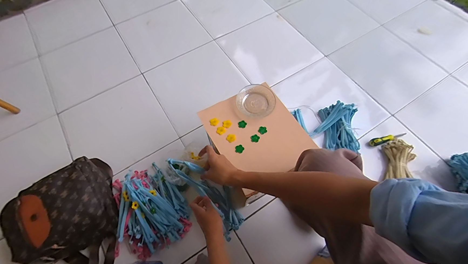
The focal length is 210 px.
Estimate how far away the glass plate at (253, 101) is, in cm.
63.5
